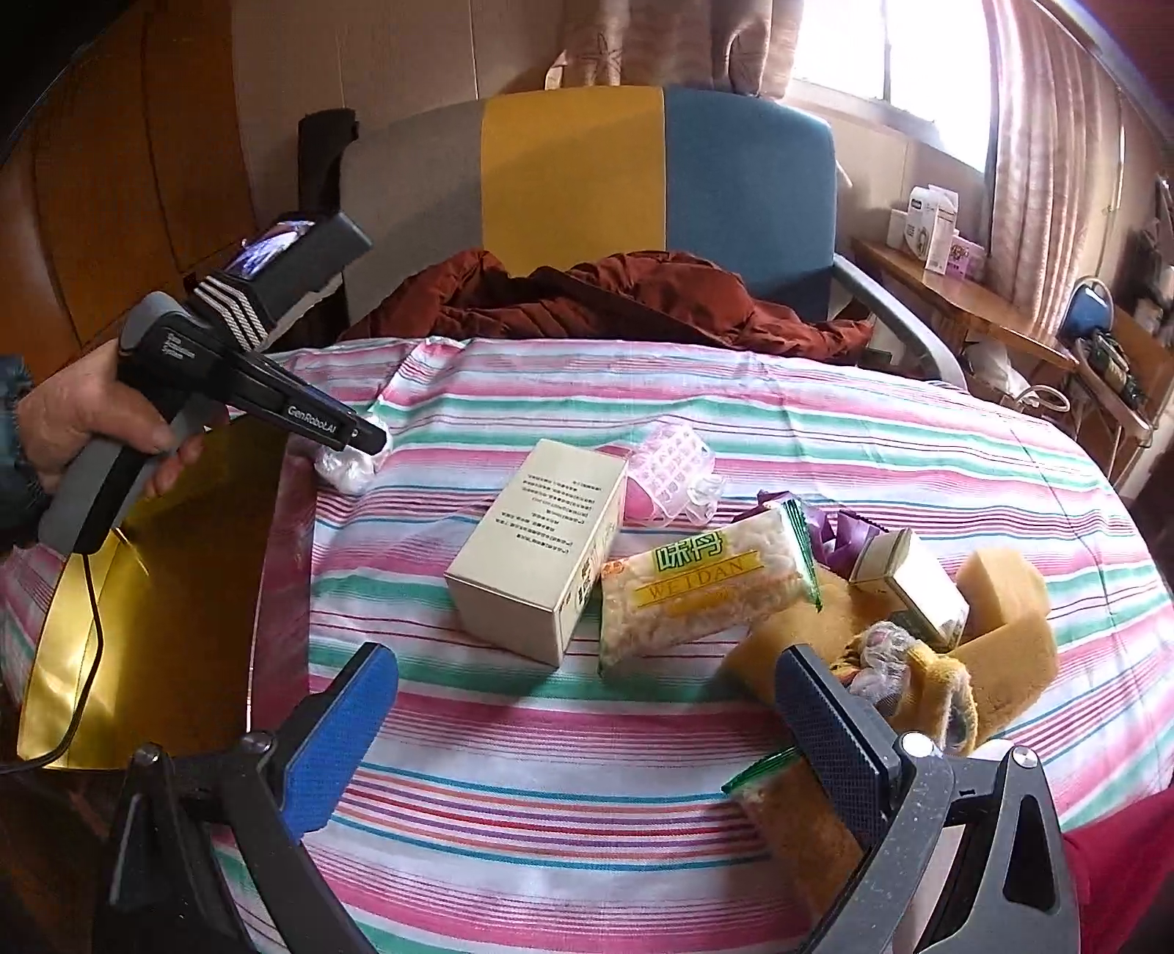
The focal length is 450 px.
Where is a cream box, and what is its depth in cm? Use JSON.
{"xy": [536, 558], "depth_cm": 18.9}
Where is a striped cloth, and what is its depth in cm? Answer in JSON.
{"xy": [538, 746], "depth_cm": 17.6}
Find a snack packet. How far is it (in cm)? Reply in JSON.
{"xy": [698, 588], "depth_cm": 18.9}
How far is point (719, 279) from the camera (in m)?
0.490
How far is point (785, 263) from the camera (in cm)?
76.2
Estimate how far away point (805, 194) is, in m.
0.674
